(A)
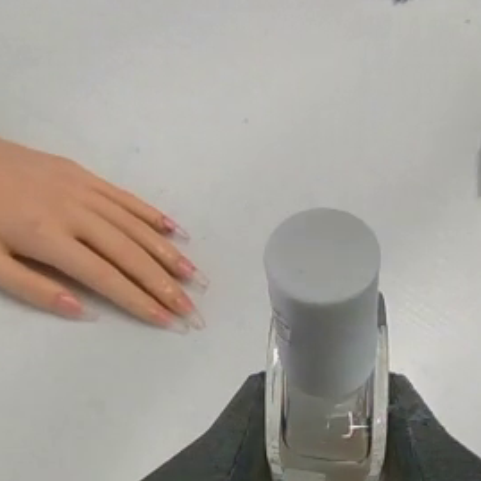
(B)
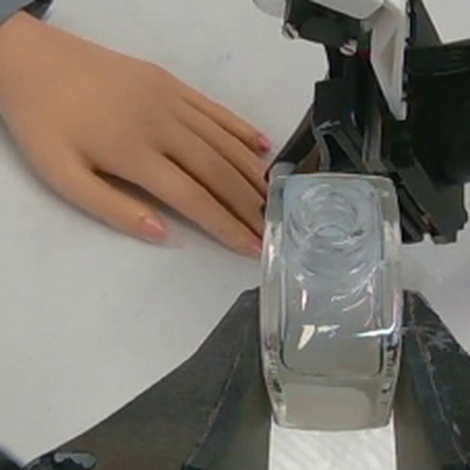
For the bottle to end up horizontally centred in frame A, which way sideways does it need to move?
left
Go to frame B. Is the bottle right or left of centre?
right
